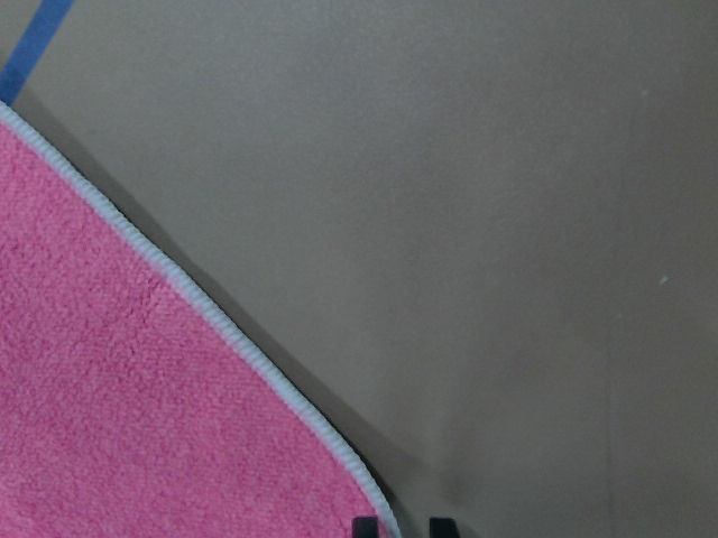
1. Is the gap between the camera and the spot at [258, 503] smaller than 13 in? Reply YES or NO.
YES
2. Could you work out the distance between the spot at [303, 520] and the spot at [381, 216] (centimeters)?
Roughly 10.3 cm.
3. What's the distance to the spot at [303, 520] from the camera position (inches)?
Roughly 6.7 in.
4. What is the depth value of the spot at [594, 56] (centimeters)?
I'd estimate 14.1 cm.
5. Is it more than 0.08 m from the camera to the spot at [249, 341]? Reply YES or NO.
YES
